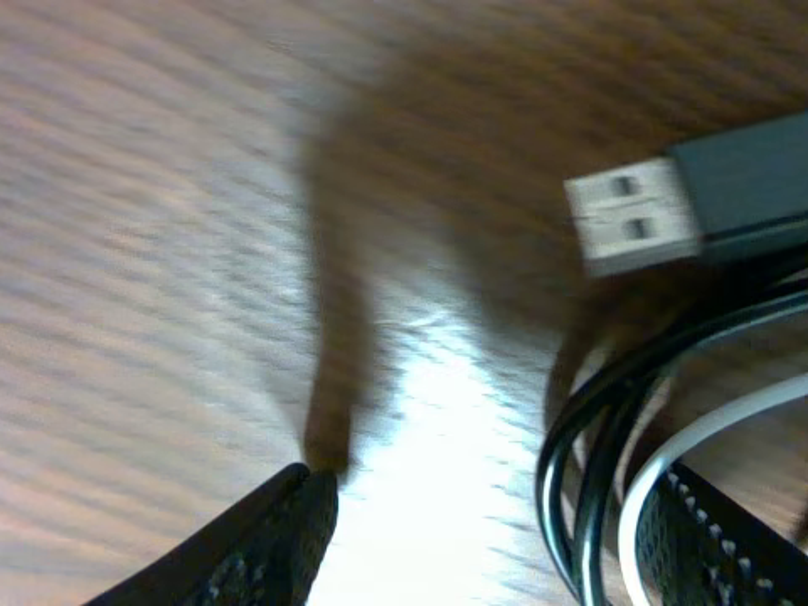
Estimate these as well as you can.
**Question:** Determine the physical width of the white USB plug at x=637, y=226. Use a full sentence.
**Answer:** To fit around the white USB plug at x=637, y=226, the fingers should spread 0.5 in.

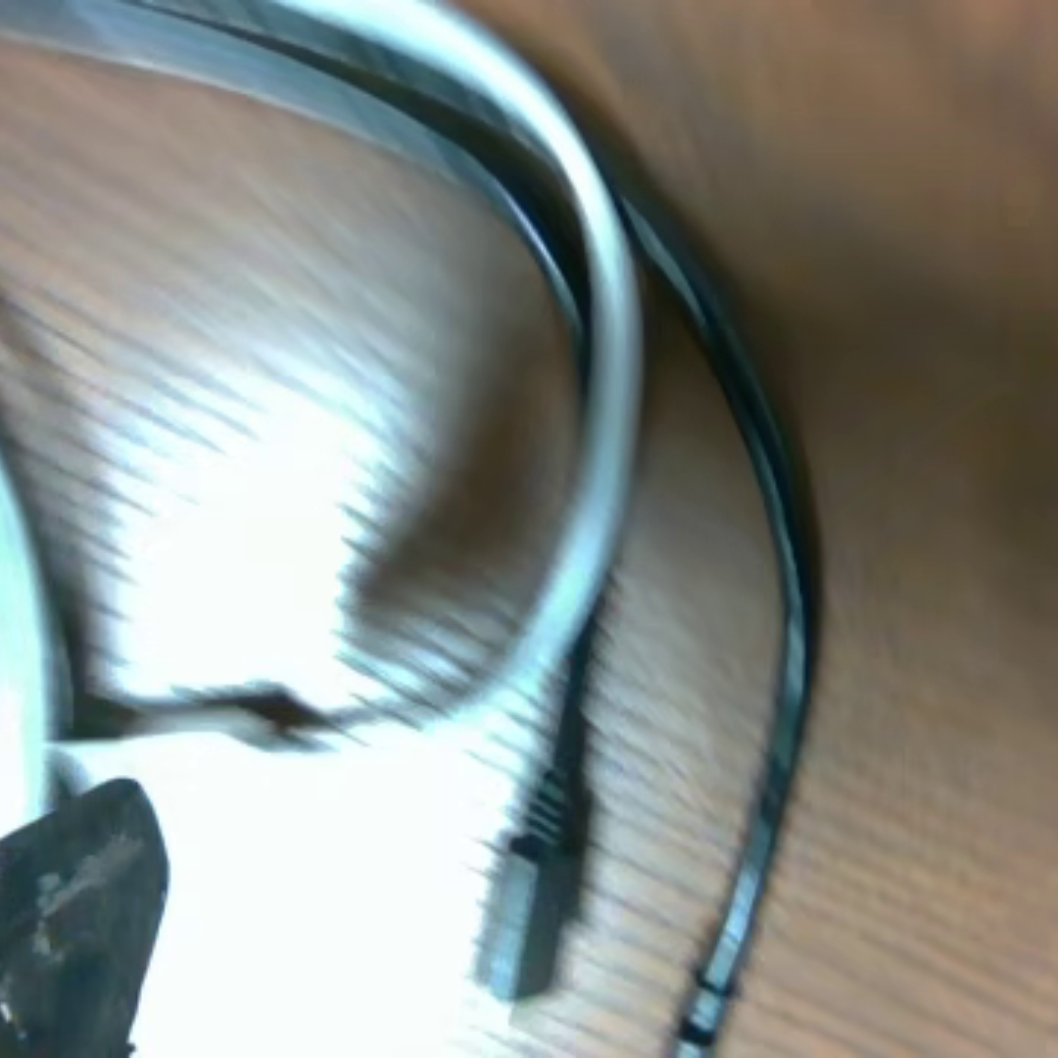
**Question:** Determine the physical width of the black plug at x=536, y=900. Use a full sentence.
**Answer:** To fit around the black plug at x=536, y=900, the fingers should spread 0.5 in.

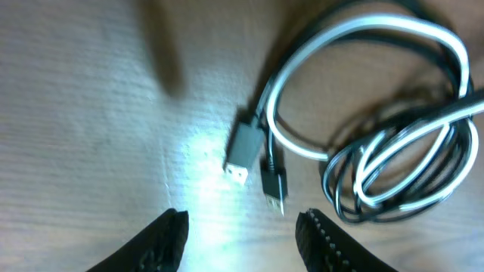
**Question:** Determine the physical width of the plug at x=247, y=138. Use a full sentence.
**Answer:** To fit around the plug at x=247, y=138, the fingers should spread 0.6 in.

